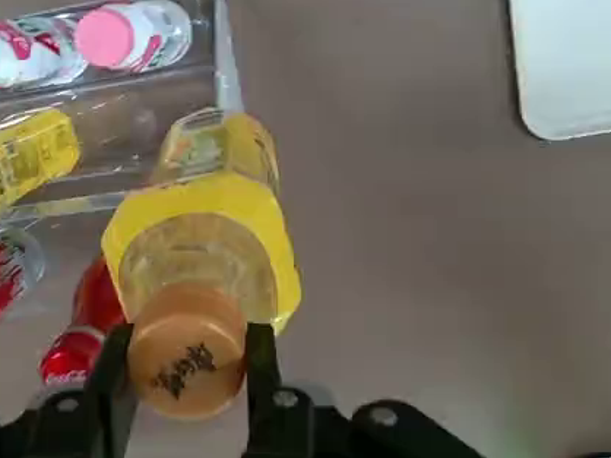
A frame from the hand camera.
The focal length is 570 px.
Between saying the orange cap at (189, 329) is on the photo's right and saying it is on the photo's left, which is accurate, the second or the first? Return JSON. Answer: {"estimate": "the second"}
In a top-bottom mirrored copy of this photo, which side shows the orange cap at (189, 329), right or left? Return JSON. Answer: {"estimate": "left"}
